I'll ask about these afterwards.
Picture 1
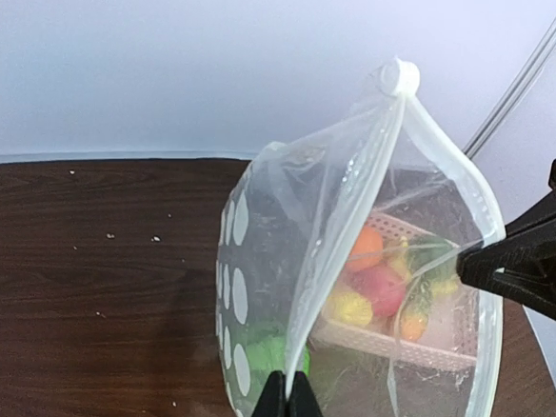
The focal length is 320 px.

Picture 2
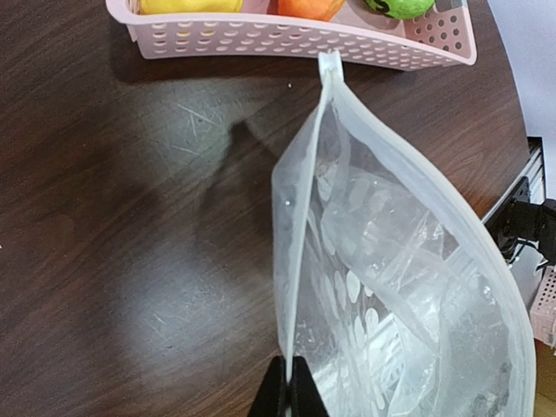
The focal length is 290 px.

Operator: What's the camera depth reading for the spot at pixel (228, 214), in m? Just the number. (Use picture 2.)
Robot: 0.23
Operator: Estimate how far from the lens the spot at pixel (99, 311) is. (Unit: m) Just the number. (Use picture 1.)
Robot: 0.36
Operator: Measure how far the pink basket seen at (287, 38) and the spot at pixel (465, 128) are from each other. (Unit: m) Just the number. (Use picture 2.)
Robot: 0.29
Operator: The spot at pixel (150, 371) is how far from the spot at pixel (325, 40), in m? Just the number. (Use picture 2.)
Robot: 0.31
